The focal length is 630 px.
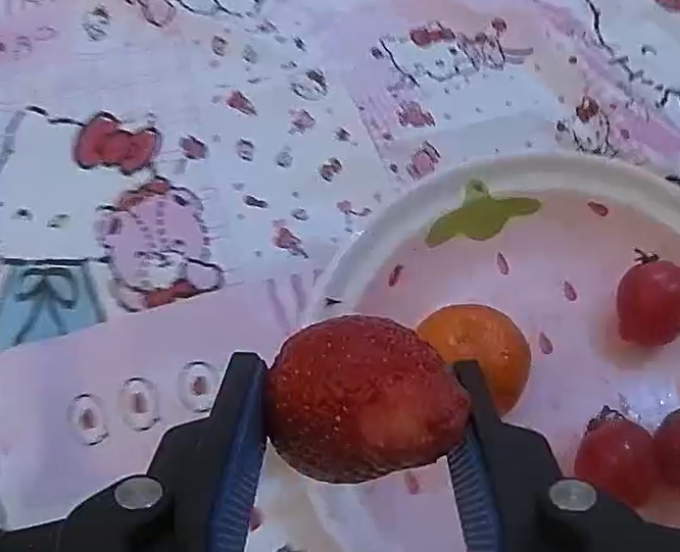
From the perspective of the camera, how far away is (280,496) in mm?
206

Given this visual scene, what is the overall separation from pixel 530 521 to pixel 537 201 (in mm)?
199

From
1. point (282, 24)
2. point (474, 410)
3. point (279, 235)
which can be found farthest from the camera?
point (282, 24)

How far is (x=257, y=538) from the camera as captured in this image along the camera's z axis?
7.86 inches

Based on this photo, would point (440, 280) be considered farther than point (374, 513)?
Yes

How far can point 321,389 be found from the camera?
103 millimetres

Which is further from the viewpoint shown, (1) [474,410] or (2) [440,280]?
(2) [440,280]

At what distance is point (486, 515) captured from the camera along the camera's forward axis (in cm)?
8.0

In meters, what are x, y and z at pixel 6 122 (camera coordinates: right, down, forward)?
(-0.168, -0.073, 0.278)

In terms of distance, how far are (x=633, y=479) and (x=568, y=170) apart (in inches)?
5.15

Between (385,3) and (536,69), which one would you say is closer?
(536,69)

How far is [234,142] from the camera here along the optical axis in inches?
10.76

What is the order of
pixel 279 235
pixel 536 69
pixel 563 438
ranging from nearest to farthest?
pixel 563 438
pixel 279 235
pixel 536 69

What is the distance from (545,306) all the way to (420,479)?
87 mm

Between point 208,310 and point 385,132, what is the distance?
0.110 metres

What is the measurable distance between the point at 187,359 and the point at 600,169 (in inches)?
7.23

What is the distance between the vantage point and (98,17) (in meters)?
0.315

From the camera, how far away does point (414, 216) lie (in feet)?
0.805

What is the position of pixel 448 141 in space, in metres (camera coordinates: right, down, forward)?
(0.047, -0.058, 0.263)

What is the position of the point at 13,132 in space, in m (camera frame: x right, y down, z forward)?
(-0.162, -0.068, 0.276)

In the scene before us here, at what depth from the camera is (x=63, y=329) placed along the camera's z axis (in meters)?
0.222

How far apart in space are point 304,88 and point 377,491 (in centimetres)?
18.5

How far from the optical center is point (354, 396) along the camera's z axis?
10.0 centimetres
